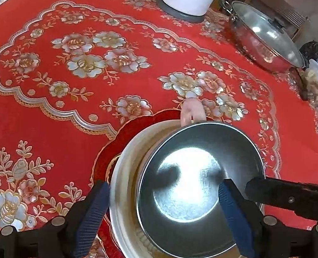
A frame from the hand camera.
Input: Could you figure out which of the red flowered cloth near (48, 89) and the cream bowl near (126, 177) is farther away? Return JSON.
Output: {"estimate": "red flowered cloth"}
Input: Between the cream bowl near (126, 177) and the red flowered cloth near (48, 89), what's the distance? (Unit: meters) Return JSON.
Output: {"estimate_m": 0.192}
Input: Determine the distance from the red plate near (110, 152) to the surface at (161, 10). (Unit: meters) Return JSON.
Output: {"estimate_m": 0.405}
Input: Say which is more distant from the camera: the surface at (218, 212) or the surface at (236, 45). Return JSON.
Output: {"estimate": "surface at (236, 45)"}
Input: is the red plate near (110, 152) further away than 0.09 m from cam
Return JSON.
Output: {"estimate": true}
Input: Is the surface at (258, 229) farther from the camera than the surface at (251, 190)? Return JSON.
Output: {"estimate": false}
